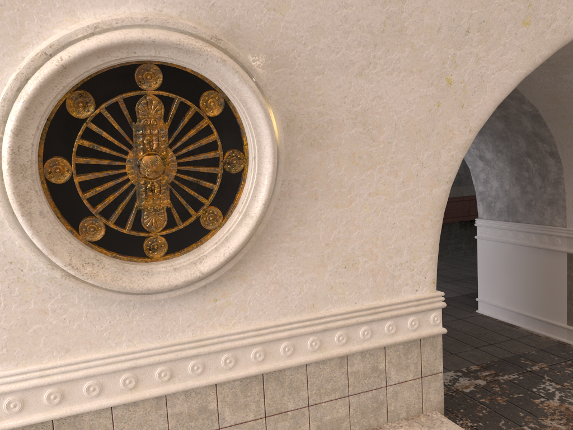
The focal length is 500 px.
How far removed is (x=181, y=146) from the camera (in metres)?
2.64

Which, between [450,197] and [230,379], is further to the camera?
[450,197]

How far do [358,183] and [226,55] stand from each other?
1002 millimetres

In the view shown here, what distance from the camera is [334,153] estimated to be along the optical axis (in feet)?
8.22

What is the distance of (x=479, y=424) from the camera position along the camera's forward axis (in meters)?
3.78

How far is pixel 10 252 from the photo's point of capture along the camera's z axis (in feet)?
6.78

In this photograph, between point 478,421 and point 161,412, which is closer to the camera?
point 161,412

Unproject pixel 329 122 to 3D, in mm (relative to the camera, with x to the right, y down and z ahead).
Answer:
(209, -449, 2423)

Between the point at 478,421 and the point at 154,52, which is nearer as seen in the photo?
the point at 154,52

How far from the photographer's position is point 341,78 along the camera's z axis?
7.67 ft

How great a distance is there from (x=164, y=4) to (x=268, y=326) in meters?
1.58

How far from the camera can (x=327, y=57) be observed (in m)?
2.26

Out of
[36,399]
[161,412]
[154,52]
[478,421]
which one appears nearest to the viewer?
[154,52]

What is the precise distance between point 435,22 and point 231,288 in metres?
1.62

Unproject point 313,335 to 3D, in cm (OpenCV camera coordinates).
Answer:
(15, 65, 269)

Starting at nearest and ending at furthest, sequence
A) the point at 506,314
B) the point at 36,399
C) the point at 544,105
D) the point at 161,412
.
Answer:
1. the point at 36,399
2. the point at 161,412
3. the point at 544,105
4. the point at 506,314

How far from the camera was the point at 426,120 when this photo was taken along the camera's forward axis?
8.65ft

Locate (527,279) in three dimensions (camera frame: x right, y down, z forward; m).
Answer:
(2.78, 0.74, 5.70)

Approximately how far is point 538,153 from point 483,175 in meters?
0.90

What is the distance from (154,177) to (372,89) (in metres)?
1.13

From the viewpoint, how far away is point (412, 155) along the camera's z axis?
269 centimetres

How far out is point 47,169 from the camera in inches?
78.9

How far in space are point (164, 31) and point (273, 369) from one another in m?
1.71
